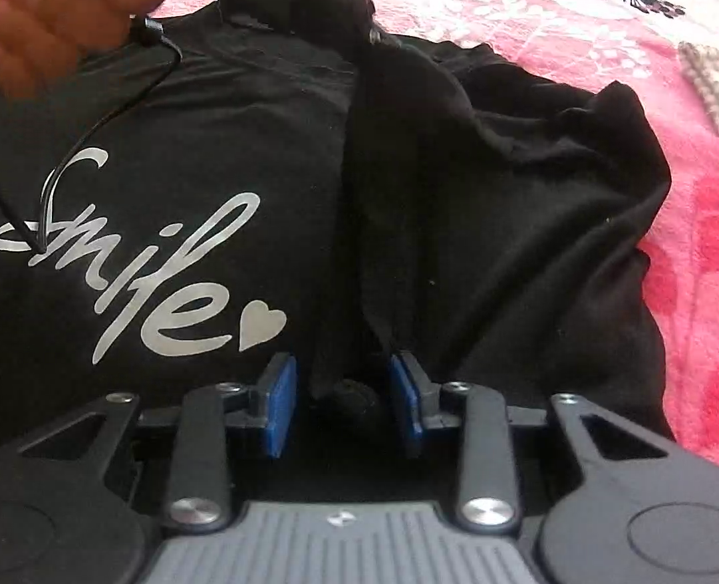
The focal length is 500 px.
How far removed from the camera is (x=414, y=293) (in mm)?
169

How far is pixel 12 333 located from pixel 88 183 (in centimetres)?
9.7

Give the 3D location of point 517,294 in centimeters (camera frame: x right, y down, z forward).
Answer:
(5.2, 0.1, 15.8)

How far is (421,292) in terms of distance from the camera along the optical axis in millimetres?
168

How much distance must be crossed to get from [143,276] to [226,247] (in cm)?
3.8

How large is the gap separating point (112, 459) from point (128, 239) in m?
0.167

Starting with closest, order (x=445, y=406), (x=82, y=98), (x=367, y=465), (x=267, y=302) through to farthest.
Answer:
(x=445, y=406), (x=367, y=465), (x=267, y=302), (x=82, y=98)

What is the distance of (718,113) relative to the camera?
249 mm

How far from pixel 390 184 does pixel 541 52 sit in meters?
0.201

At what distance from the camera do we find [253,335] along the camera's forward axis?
0.579ft

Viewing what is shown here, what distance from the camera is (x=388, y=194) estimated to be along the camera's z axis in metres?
0.194

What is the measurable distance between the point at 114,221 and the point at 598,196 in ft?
0.731

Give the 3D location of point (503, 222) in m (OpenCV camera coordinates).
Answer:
(0.055, -0.026, 0.184)

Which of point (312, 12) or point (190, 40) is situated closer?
point (312, 12)

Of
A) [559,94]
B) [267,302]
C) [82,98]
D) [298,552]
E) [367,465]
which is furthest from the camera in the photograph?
[82,98]

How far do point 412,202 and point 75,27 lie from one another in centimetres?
14.4

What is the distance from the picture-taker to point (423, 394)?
98 mm

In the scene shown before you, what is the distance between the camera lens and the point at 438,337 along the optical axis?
15.5 centimetres

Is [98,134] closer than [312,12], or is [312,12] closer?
[312,12]

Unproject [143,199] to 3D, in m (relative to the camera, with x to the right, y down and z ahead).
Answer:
(-0.105, -0.044, 0.225)

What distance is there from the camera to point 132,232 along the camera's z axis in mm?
212

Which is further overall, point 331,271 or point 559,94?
point 559,94

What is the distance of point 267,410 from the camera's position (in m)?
0.092
